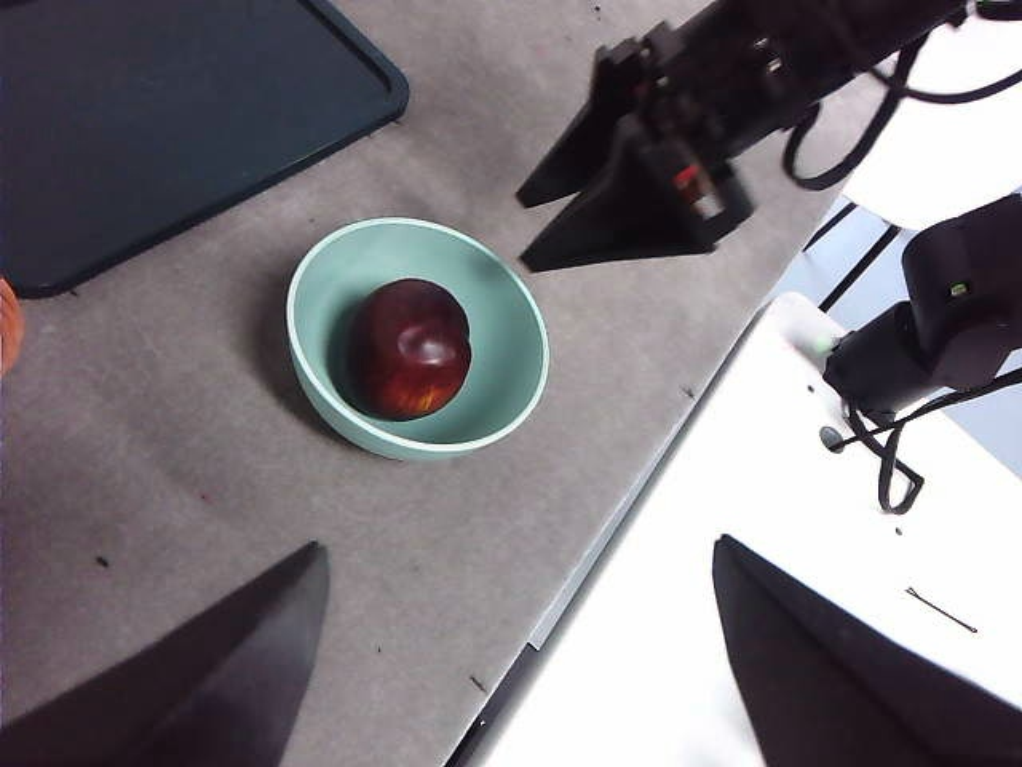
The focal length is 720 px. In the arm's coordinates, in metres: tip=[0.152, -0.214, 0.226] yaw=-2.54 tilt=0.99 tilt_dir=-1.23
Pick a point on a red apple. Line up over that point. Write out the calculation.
Red apple: at (409, 352)
Going straight down, the gripper lands at: (335, 737)
Error right in the picture ≈ 0.002 m
Error up in the picture ≈ 0.144 m
Picture right, in the arm's axes = (cos(yaw), sin(yaw)) = (cos(-2.54), sin(-2.54)) = (-0.824, -0.566)
Picture up, in the arm's axes = (-sin(yaw), cos(yaw)) = (0.566, -0.824)
Move = error right * picture right + error up * picture up = 0.002 * (-0.824, -0.566) + 0.144 * (0.566, -0.824) = (0.080, -0.120) m
Target = tip + move = (0.152, -0.214) + (0.080, -0.120) = (0.232, -0.334) m
Distance to move = sqrt(0.080^2 + (-0.120)^2) = 0.144 m
Already lined up (within 0.02 m)? 0.144 >= 0.02, so no
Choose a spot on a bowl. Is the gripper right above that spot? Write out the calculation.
Bowl: at (368, 254)
Going straight down, the gripper lands at: (335, 737)
Error right in the picture ≈ -0.020 m, ignoring height (the point only appears right of the landing spot because of the viewpoint)
Error up in the picture ≈ 0.208 m
Picture right, in the arm's axes = (cos(yaw), sin(yaw)) = (cos(-2.54), sin(-2.54)) = (-0.824, -0.566)
Picture up, in the arm's axes = (-sin(yaw), cos(yaw)) = (0.566, -0.824)
Move = error right * picture right + error up * picture up = -0.020 * (-0.824, -0.566) + 0.208 * (0.566, -0.824) = (0.134, -0.160) m
Target = tip + move = (0.152, -0.214) + (0.134, -0.160) = (0.286, -0.374) m
Distance to move = sqrt(0.134^2 + (-0.160)^2) = 0.209 m
Lined up (within 0.02 m)? 0.209 >= 0.02, so no
